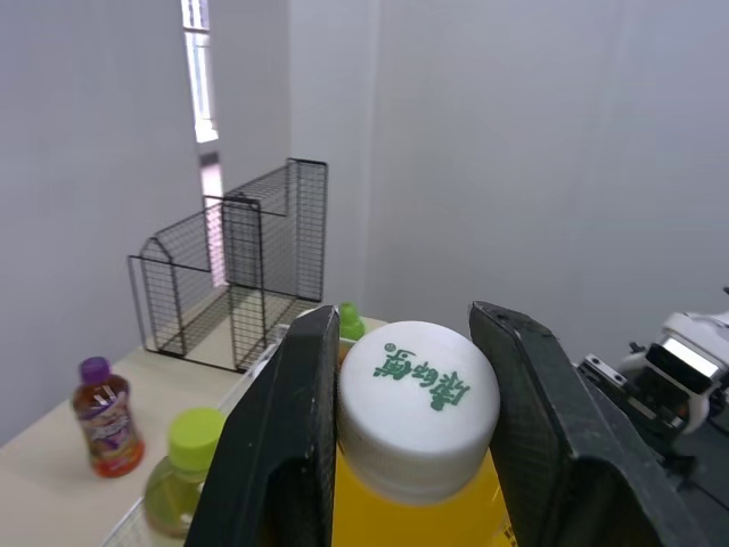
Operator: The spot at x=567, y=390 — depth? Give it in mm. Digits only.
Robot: 65
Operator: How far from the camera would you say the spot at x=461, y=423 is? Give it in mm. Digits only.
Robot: 75
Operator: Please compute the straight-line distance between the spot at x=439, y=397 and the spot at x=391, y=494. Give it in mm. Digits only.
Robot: 19
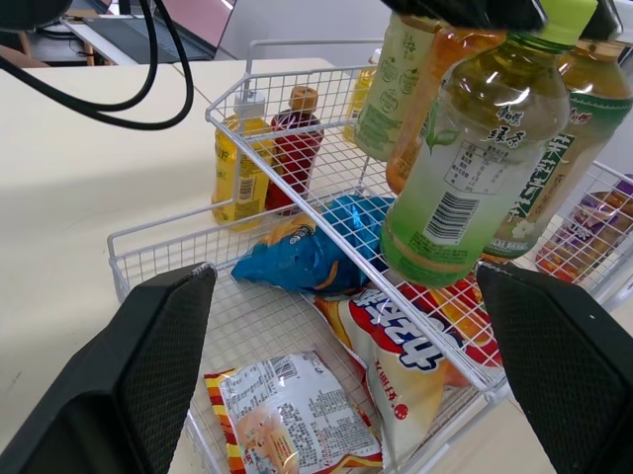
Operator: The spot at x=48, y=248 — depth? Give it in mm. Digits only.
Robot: 368
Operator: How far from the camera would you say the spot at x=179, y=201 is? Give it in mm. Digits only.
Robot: 455
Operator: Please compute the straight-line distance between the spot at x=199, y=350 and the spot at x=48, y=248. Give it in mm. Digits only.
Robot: 362
